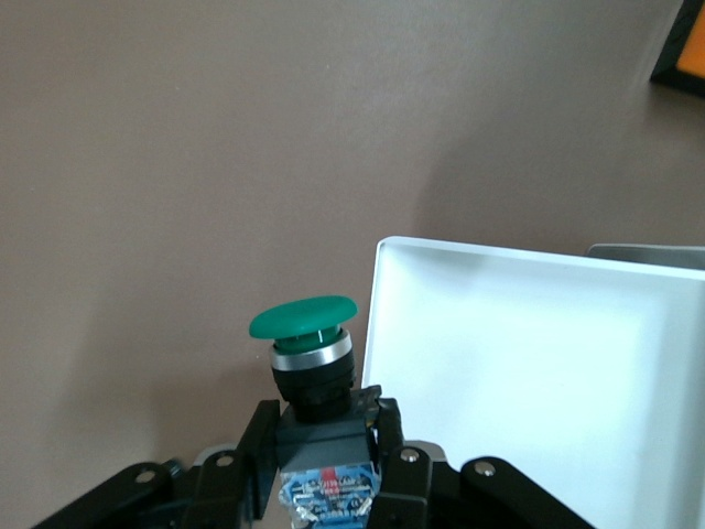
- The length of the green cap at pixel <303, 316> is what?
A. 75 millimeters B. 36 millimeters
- B
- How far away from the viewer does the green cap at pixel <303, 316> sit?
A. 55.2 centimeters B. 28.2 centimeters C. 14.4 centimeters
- C
